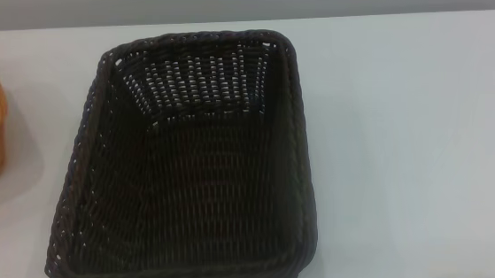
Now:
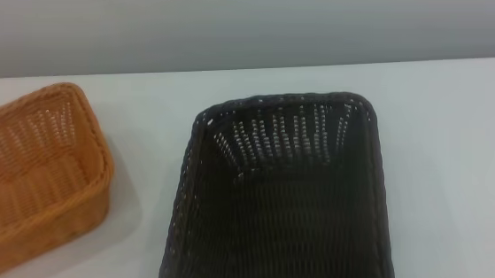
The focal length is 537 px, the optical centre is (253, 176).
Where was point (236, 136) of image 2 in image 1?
[149, 80]
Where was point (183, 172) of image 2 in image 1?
[87, 109]
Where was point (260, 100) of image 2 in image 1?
[172, 39]
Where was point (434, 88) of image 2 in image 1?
[353, 39]
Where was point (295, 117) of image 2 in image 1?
[211, 57]
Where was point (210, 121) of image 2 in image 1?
[118, 61]
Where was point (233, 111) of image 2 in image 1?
[143, 51]
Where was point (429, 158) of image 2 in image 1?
[349, 104]
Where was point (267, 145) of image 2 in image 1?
[183, 90]
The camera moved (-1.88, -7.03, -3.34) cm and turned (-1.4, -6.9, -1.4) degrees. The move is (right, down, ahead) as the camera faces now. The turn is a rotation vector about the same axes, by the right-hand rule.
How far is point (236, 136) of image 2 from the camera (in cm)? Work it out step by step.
Match in image 1: (149, 80)
Lens distortion: small
Corrected for the turn = (149, 80) rotated by (1.4, 6.9, 1.4) degrees = (217, 66)
Disparity in y = 66 - 136 = -70 px
Pixels from centre = 66 - 176 = -110 px
Depth = (focal length × move down - pixels from centre × move ahead) / disparity = (537 × (-7.03) - (-110) × (-3.34)) / (-70) = (-3775.11 - 367.4) / (-70) = -4142.51 / (-70) = 59.2 cm
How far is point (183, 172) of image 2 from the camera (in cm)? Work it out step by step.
Match in image 1: (87, 109)
Lens distortion: small
Corrected for the turn = (87, 109) rotated by (1.4, 6.9, 1.4) degrees = (157, 95)
Disparity in y = 95 - 172 = -77 px
Pixels from centre = 95 - 176 = -81 px
Depth = (focal length × move down - pixels from centre × move ahead) / disparity = (537 × (-7.03) - (-81) × (-3.34)) / (-77) = (-3775.11 - 270.54) / (-77) = -4045.65 / (-77) = 52.5 cm
